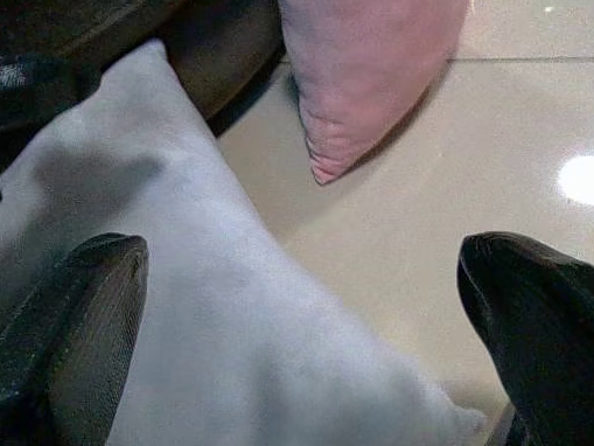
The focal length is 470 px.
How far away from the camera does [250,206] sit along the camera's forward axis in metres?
0.366

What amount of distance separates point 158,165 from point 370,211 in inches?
9.51

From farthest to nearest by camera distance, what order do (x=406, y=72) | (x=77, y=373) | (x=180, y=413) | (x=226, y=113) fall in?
(x=226, y=113) → (x=406, y=72) → (x=180, y=413) → (x=77, y=373)

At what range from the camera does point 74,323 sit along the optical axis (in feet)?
0.217

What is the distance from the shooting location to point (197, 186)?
338 millimetres

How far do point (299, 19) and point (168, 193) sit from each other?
0.570 feet

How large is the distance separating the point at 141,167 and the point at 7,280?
12.9 centimetres

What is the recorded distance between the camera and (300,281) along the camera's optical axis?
0.341m

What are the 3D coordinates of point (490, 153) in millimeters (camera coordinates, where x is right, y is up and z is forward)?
(201, 73, 506)

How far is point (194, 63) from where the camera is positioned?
17.64 inches

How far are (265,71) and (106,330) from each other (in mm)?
562

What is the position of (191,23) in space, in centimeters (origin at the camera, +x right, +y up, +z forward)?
(-9.6, 18.1, 42.1)

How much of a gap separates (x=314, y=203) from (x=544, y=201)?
225 millimetres

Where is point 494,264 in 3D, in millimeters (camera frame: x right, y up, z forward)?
(36, -8, 90)

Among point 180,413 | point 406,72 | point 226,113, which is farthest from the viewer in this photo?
point 226,113

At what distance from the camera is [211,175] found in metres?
0.350

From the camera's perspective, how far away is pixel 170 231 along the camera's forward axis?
31.4 centimetres

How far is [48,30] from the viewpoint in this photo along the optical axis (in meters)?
0.326

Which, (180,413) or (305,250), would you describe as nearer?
(180,413)

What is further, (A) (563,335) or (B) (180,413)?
(B) (180,413)

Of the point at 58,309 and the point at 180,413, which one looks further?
the point at 180,413

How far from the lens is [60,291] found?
71 millimetres

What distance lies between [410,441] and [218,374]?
0.128m
